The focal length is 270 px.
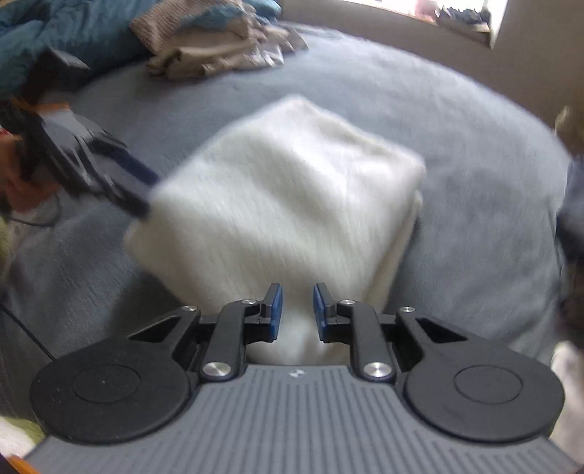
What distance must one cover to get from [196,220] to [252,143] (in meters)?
0.09

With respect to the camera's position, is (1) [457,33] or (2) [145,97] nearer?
(2) [145,97]

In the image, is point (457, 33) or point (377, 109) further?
point (457, 33)

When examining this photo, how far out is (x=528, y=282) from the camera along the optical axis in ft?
0.81

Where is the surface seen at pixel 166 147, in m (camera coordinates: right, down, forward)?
(-0.193, -0.122, 0.357)

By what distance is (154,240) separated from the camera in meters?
0.18

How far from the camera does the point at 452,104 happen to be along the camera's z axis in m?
0.54

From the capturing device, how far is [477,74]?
1.18 metres

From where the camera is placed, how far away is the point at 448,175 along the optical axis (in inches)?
14.04

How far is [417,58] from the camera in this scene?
0.80 m

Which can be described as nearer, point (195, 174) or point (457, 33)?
point (195, 174)

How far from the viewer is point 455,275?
25.5 cm

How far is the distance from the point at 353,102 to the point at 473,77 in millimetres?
1372

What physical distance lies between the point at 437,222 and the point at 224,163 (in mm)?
246

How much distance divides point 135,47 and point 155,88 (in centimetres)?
32.4

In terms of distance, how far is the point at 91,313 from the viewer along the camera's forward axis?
20.2 cm

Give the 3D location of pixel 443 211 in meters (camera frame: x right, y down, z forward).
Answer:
(0.184, -0.023, 0.310)

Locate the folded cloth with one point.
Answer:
(292, 190)
